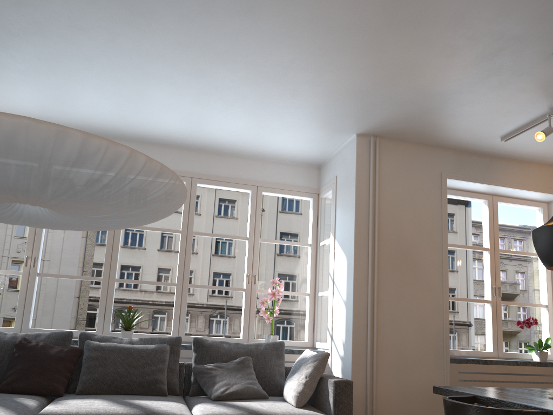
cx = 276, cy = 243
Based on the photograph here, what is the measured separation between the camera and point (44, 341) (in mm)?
3720

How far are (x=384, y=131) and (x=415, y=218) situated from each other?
2.77 feet

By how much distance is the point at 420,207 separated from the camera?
446 centimetres

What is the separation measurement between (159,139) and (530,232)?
5989 cm

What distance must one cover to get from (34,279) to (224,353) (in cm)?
189

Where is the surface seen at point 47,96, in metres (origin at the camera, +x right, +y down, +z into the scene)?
(-1.91, -1.22, 3.97)

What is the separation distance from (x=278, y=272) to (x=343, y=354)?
168ft

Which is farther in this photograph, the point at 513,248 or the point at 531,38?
the point at 513,248

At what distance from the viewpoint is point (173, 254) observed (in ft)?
193

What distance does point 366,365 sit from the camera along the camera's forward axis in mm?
4056

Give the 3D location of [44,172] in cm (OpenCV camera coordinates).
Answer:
(-87, -26, 179)

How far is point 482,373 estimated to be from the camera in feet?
14.8

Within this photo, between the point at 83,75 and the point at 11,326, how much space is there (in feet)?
195

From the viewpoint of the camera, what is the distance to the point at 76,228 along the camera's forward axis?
257 cm

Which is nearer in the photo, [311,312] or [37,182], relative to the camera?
[37,182]

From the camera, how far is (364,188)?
171 inches

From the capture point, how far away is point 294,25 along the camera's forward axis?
9.51 feet

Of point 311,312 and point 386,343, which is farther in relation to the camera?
point 311,312

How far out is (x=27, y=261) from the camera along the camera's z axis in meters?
4.31

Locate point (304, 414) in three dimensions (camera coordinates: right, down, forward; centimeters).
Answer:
(19, 119, 331)

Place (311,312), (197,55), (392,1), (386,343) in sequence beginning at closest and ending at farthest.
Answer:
1. (392,1)
2. (197,55)
3. (386,343)
4. (311,312)

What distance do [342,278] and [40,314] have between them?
5864cm

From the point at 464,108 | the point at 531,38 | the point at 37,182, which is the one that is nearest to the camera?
the point at 37,182
